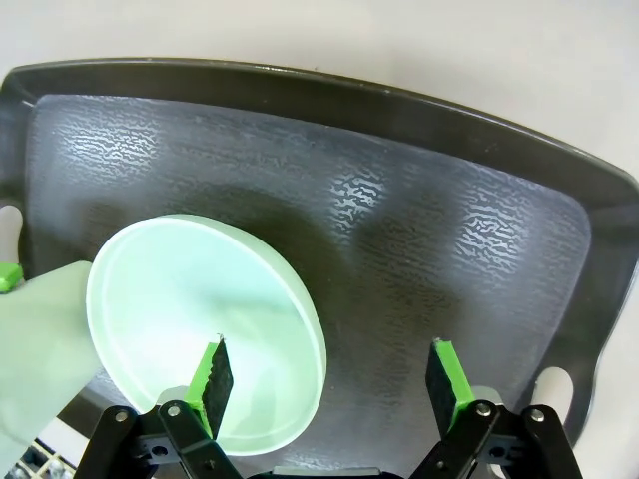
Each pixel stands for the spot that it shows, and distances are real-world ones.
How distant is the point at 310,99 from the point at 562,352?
173 mm

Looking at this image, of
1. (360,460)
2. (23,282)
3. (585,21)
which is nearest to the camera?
(585,21)

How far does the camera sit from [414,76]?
0.14m

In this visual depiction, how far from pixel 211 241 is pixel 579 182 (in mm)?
162

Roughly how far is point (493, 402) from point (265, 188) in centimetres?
13.1

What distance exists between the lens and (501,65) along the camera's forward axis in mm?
133

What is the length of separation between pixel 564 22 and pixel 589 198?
8.5 centimetres

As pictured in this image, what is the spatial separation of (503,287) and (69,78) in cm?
25.6

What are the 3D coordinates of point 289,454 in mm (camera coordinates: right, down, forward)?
(-21, 139, 216)

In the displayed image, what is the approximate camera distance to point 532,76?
0.430 ft

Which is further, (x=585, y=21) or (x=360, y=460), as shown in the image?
(x=360, y=460)

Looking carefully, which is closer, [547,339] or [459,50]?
[459,50]

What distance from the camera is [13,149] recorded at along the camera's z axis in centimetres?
18.6

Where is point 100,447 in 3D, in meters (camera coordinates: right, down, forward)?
(-0.058, 0.052, 0.072)

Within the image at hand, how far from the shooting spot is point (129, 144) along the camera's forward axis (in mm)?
175

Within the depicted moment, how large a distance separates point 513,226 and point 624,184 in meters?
0.06

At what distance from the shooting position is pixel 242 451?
150 mm

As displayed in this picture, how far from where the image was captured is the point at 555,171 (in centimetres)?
12.8

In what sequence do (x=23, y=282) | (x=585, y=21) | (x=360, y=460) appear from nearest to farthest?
(x=585, y=21), (x=23, y=282), (x=360, y=460)

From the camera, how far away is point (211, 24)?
5.99 inches

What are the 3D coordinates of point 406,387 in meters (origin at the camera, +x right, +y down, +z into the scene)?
(0.047, 0.076, 0.183)

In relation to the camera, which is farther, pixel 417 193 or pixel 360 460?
pixel 360 460

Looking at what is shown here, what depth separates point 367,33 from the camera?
141 millimetres
